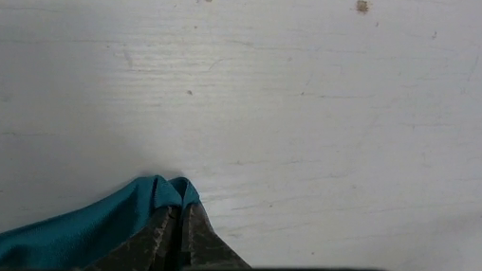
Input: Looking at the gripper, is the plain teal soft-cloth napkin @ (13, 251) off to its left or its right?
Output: Left.
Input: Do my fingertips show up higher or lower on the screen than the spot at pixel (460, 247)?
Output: Higher.
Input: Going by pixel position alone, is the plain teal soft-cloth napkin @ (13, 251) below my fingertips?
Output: Yes.
